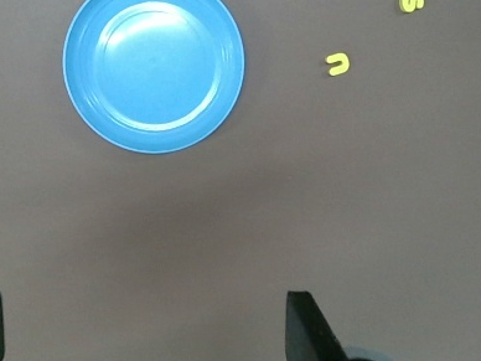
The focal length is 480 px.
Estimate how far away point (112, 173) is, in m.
0.565
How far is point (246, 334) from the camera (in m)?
0.602
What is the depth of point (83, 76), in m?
0.533
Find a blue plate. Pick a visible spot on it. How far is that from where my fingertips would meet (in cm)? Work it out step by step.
Where the fingertips would meet: at (146, 302), depth ≈ 16.4 cm
Blue plate: at (154, 50), depth ≈ 53.8 cm
Forward = object depth - fingertip depth = 53.8 - 16.4 = 37.4 cm
Right of the fingertips ≈ -1.4 cm
Down from the fingertips ≈ -14.1 cm
Straight-line distance = √(forward² + right² + down²) = √(37.4² + (-1.4)² + (-14.1)²) = 40.0 cm
